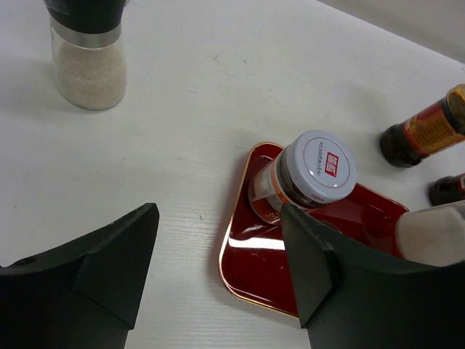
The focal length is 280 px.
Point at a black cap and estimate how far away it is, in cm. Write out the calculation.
Pixel: (84, 16)
Edge pixels: (52, 17), (120, 17)
Apparent size = 120 - 52 = 68 px
True size ~ 4.5 cm
Depth = focal length * true size / apparent size = 280 * 4.5 / 68 = 18.5 cm
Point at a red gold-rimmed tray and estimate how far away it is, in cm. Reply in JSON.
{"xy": [252, 263], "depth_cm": 27.7}
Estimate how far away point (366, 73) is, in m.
0.470
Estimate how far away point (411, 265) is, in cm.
6.7
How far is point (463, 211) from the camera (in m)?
0.258
